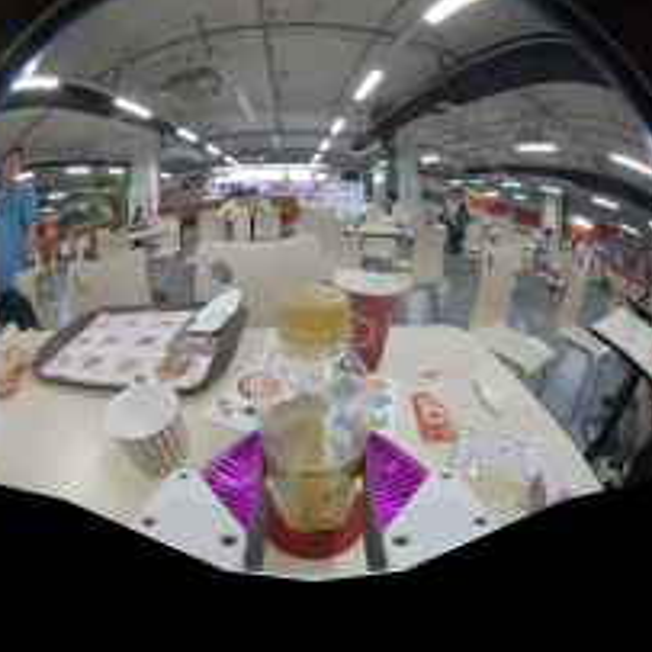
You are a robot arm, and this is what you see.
In the comparison between the surface at (165, 168) and the surface at (374, 255), the closer to the camera is the surface at (374, 255).
From the lens, the surface at (358, 248) is about 1.60 m away.
Of the surface at (178, 422) and the surface at (419, 525), the one farther from the camera is the surface at (178, 422).
The estimated depth of the surface at (547, 326) from the camera is 2.39 m.
From where the picture was taken, the surface at (406, 178) is about 5.88 m away.
The surface at (178, 422) lies at a distance from the surface at (406, 178) of about 7.04 m.
